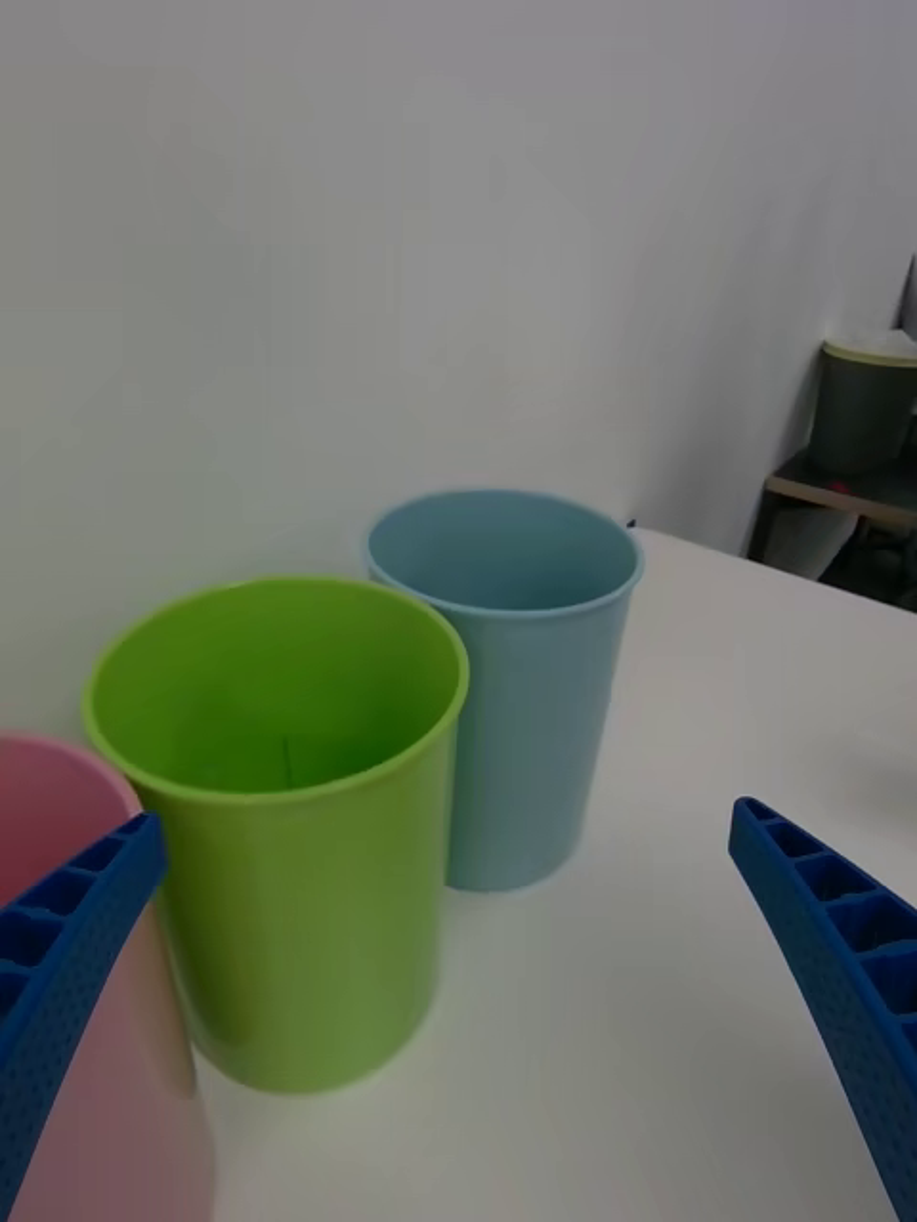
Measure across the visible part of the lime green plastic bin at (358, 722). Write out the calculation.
Actual size ≈ 26.1 cm
Edges: (239, 585), (399, 1045)
Apparent size = √((399 − 239)² + (1045 − 585)²) = 487 px
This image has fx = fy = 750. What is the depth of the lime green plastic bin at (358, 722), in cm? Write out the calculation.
Depth = focal length × actual size ÷ apparent size = 750 × 26.1 ÷ 487 = 40.2 cm
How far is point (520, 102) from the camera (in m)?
0.566
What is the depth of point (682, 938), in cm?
47.2
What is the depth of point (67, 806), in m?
0.295
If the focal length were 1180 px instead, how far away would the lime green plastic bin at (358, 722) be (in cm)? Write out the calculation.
Depth = focal length × actual size ÷ apparent size = 1180 × 26.1 ÷ 487 = 63.2 cm
